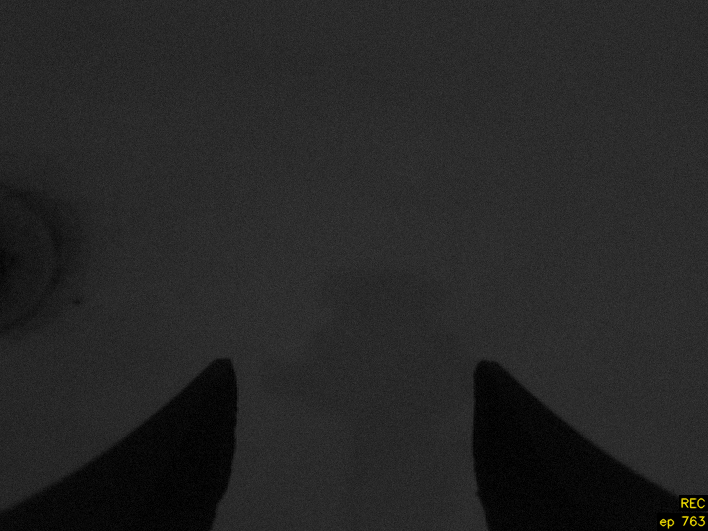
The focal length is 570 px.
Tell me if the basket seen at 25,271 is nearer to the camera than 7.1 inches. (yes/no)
no
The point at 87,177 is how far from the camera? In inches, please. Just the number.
17.5
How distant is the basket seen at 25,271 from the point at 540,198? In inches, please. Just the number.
15.4
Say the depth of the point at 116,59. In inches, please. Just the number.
18.0
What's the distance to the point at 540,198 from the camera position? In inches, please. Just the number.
17.3
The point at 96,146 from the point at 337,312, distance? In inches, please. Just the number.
9.0
